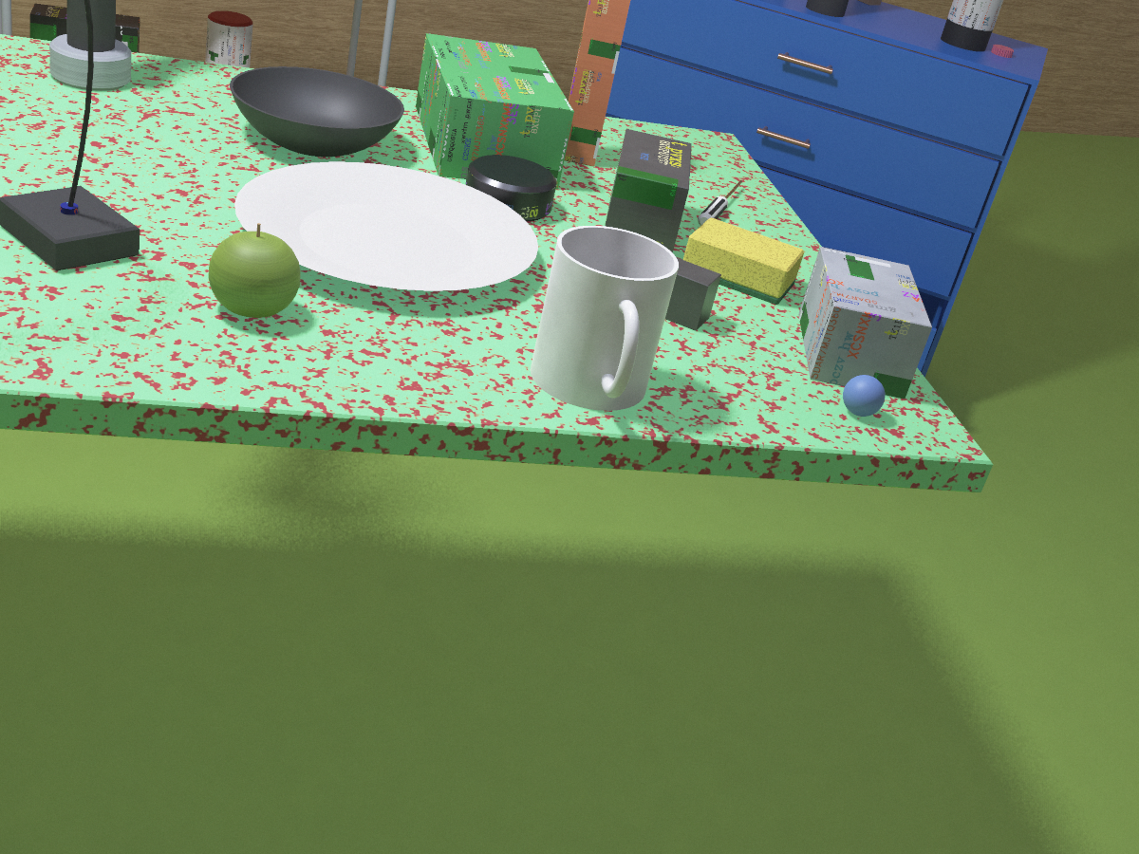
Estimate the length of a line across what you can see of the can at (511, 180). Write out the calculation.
Physical size: about 8.5 cm
Edges: (477, 159), (551, 204)
Apparent size = sqrt((551 - 477)^2 + (204 - 159)^2) = 87 px
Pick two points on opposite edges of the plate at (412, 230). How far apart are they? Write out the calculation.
Physical size: about 25.6 cm
Edges: (234, 203), (538, 249)
Apparent size = sqrt((538 - 234)^2 + (249 - 203)^2) = 307 px
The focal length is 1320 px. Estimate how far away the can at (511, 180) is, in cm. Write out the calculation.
Depth = focal length * physical size / apparent size = 1320 * 8.5 / 87 = 129.0 cm
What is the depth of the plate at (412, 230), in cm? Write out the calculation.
Depth = focal length * physical size / apparent size = 1320 * 25.6 / 307 = 110.1 cm
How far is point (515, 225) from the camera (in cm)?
117.8
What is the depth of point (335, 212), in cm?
116.2
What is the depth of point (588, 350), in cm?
93.9
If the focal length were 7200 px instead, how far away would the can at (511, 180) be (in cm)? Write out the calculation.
Depth = focal length * physical size / apparent size = 7200 * 8.5 / 87 = 703.4 cm
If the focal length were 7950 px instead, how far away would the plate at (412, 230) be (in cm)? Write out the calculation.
Depth = focal length * physical size / apparent size = 7950 * 25.6 / 307 = 662.9 cm
